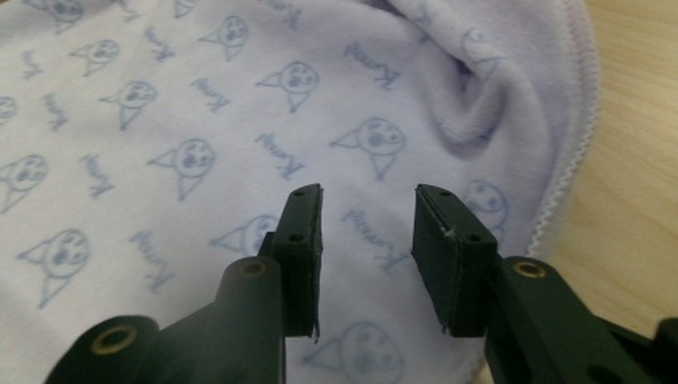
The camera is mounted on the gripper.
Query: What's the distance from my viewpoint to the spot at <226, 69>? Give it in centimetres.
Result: roughly 17.5 cm
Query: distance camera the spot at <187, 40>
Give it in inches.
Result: roughly 7.5 in
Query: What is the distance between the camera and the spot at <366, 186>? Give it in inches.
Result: roughly 4.9 in
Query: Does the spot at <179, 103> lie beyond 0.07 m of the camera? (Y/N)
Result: Y
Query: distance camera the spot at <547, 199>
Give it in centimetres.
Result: roughly 9.9 cm
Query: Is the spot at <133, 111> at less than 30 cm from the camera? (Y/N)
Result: Y
